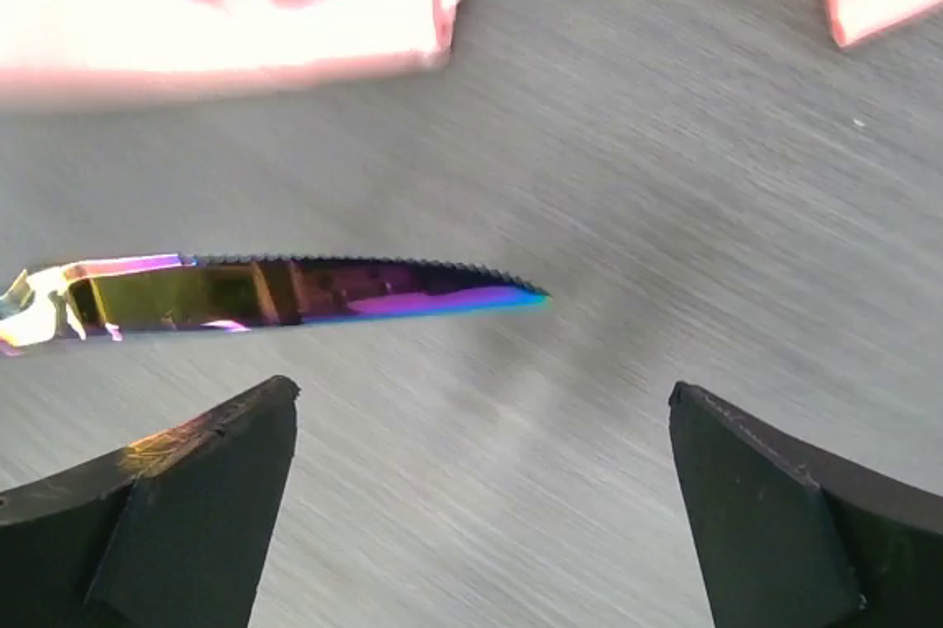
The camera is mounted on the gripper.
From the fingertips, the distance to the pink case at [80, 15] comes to 31 centimeters.
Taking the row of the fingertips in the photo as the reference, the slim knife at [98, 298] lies above it.
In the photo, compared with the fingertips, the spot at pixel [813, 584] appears lower.
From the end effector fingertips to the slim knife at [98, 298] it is 9 centimeters.
